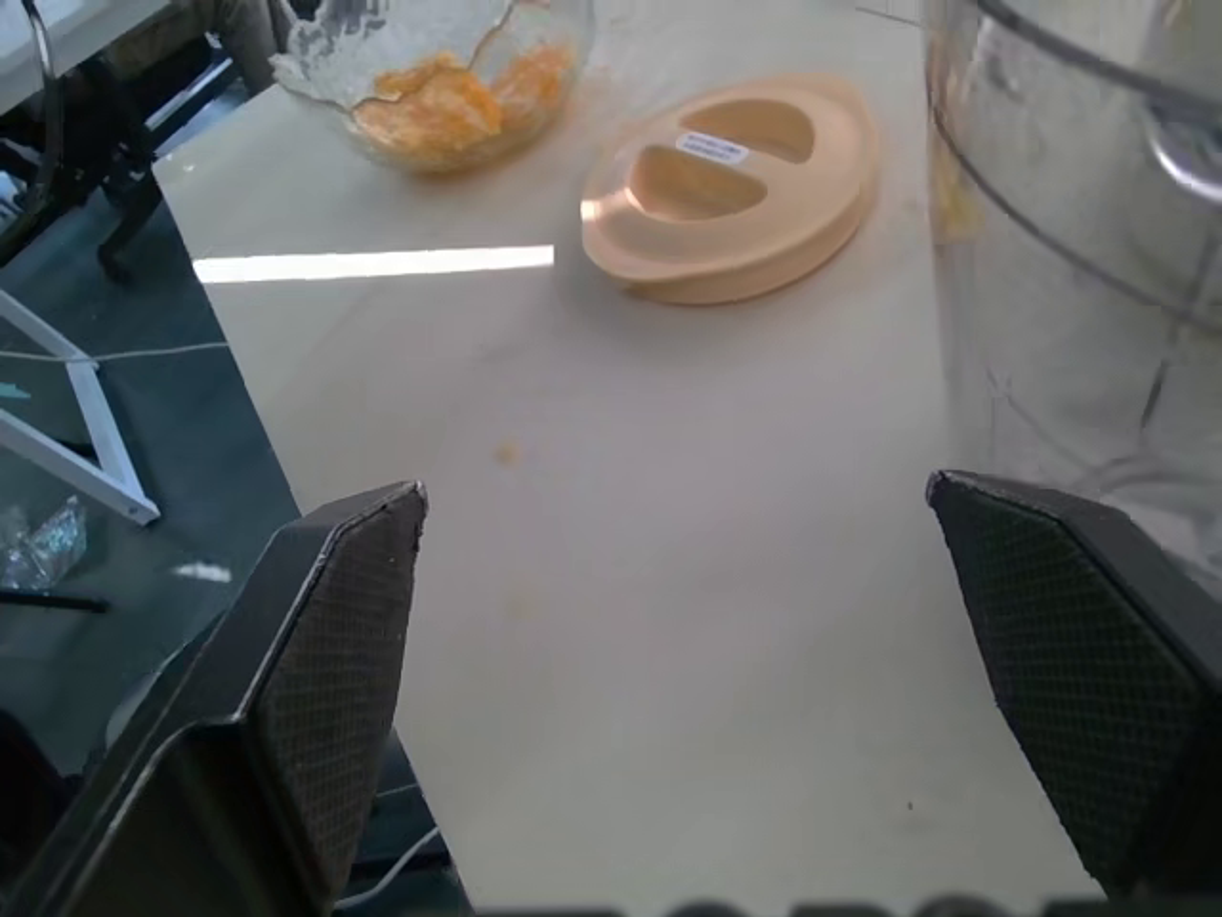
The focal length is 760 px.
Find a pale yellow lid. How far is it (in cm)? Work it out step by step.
Position in the image: (732, 191)
Opposite edges: (585, 243), (877, 146)
Size in pixels = sqrt((877 - 585)**2 + (243 - 146)**2) = 308 px
Real size ~ 12.5 cm
Depth = focal length * real size / size in pixels = 760 * 12.5 / 308 = 30.8 cm
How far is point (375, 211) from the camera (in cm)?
44.0
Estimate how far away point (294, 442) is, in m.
0.342
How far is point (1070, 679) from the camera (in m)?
0.071
